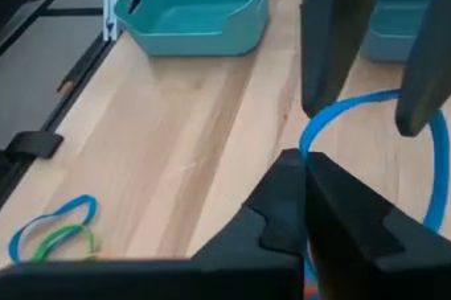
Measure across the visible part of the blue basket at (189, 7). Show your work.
True size: about 16.3 cm
Edge pixels: (115, 6), (267, 6)
Size in the image = 267 - 115 = 152 px
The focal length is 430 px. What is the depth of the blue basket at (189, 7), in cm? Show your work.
Distance from the camera = focal length * true size / size in the image = 430 * 16.3 / 152 = 46.1 cm
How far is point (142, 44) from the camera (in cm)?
44.4
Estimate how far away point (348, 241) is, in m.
0.07
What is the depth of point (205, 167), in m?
0.35
